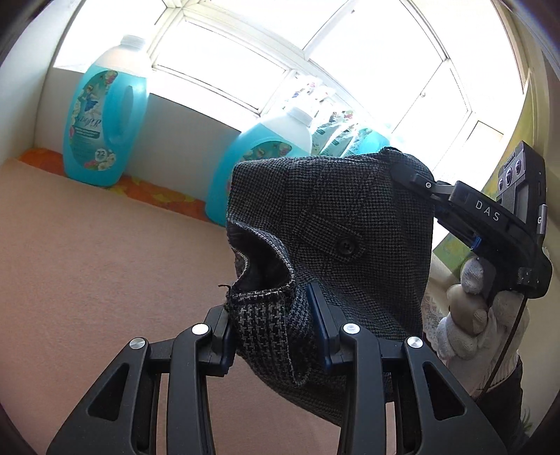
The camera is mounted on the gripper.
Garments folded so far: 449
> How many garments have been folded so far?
449 garments
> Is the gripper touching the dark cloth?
Yes, it is
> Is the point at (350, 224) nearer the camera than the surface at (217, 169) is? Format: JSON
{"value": true}
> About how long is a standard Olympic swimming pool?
A standard Olympic swimming pool is 50 metres long.
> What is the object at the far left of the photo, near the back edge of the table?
A teal bottle with a handle
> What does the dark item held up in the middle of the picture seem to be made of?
Woven fabric
